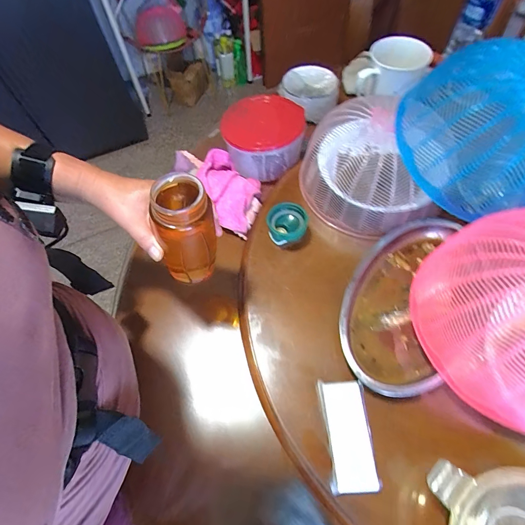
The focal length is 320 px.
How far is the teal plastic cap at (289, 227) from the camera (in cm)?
50.6
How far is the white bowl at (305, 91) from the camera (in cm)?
69.2
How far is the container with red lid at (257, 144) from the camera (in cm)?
60.8
